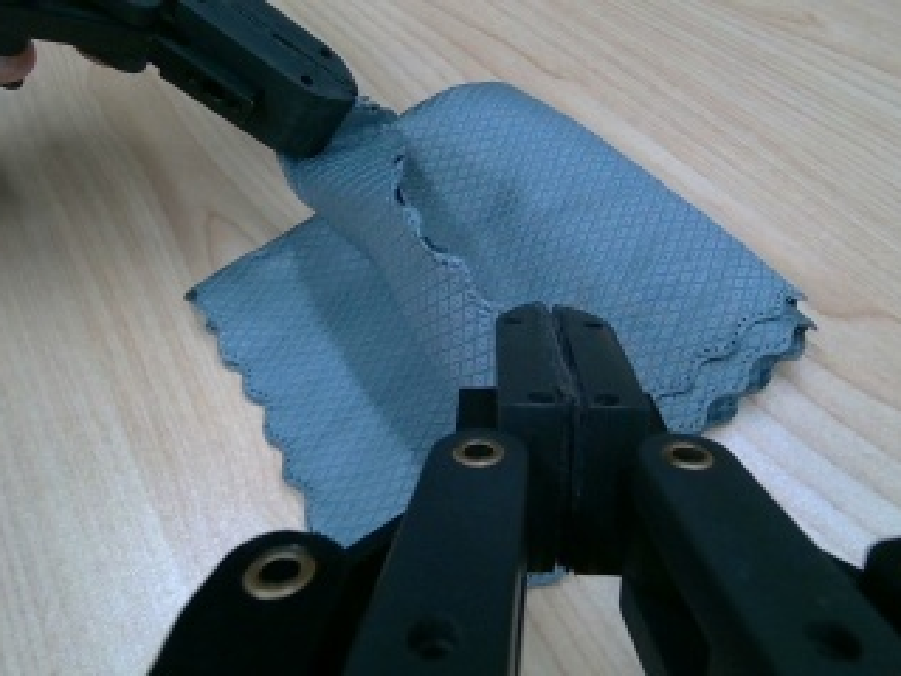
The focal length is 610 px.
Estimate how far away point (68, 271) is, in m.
0.185
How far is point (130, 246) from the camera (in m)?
0.190
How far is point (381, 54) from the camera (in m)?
0.237
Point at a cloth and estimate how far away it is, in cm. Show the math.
Pixel: (488, 215)
Edges: (229, 364), (698, 213)
Apparent size = √((698 - 229)² + (364 - 213)²) = 493 px
True size ≈ 13.1 cm
Depth = focal length · true size / apparent size = 610 · 13.1 / 493 = 16.2 cm
